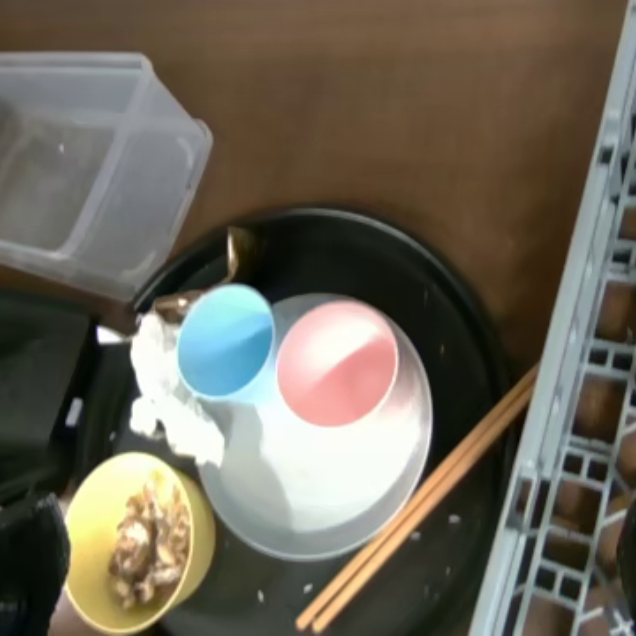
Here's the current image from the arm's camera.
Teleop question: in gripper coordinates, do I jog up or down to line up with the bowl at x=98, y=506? It's down.
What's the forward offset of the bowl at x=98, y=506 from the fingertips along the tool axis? That'd be 270 mm.
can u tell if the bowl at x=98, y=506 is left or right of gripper I'm going with left.
